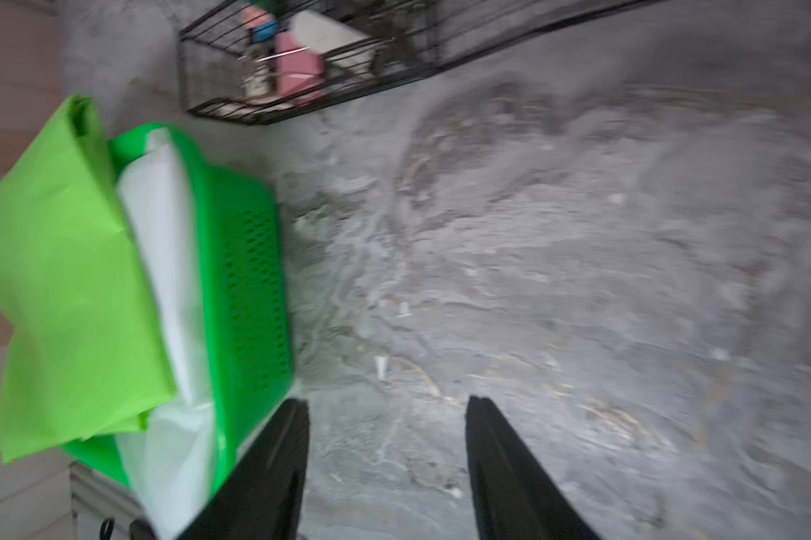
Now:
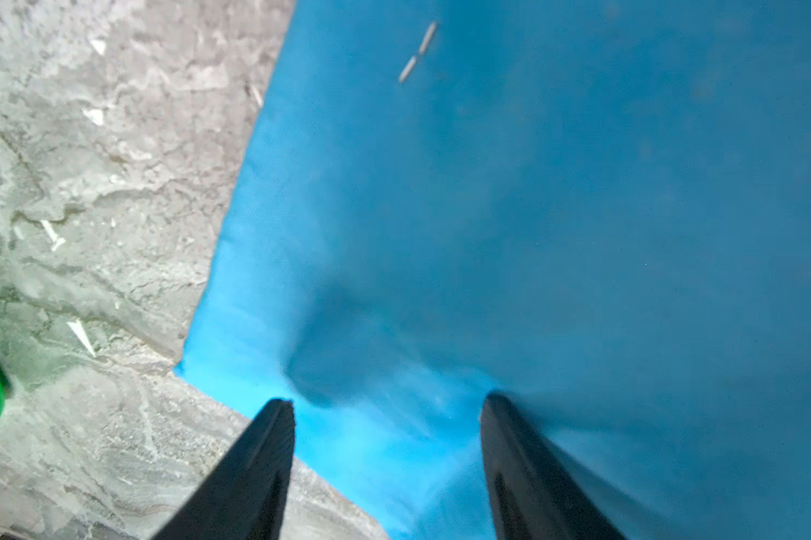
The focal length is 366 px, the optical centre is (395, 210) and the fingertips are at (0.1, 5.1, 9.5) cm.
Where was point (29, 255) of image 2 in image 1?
[379, 315]
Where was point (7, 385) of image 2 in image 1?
[286, 383]
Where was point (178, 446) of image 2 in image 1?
[407, 455]
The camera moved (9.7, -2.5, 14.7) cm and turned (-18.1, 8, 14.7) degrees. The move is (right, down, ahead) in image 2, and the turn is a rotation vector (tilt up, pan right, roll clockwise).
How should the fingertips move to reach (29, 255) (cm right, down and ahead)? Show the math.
In image 1: (379, 315)
Lens distortion: small
With the camera's turn undone = (379, 315) rotated by (18.1, -8, -14.7) degrees = (341, 205)
Disparity in x = 341 − 29 = 312 px
Pixels from centre = 341 − 395 = -54 px
Depth = (focal length × move right − pixels from centre × move ahead) / disparity = (366 × 9.7 − (-54) × 14.7) / 312 = (3550.2 − (-793.8)) / 312 = 4344 / 312 = 13.9 cm
Right of the camera = (x − centre x) × depth / focal length = (29 − 395) × 13.9 / 366 = -13.9 cm
Down from the camera = (y − centre y) × depth / focal length = (255 − 210) × 13.9 / 366 = 1.7 cm
From the fingertips = (right, down, depth) − fingertips = (-13.9, 1.7, 13.9) − (0.1, 5.1, 9.5) = (-14.0, -3.4, 4.4) cm
Is that point where the fingertips would close? no
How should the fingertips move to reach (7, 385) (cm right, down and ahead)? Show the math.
In image 1: (286, 383)
Lens distortion: small
With the camera's turn undone = (286, 383) rotated by (18.1, -8, -14.7) degrees = (274, 288)
Disparity in x = 274 − 7 = 267 px
Pixels from centre = 274 − 395 = -121 px
Depth = (focal length × move right − pixels from centre × move ahead) / disparity = (366 × 9.7 − (-121) × 14.7) / 267 = (3550.2 − (-1778.7)) / 267 = 5328.9 / 267 = 20.0 cm
Right of the camera ≈ -21.3 cm
Down from the camera ≈ 9.0 cm
From the fingertips = (right, down, depth) − fingertips = (-21.3, 9.0, 20.0) − (0.1, 5.1, 9.5) = (-21.4, 3.9, 10.5) cm
Is that point where the fingertips would close? no
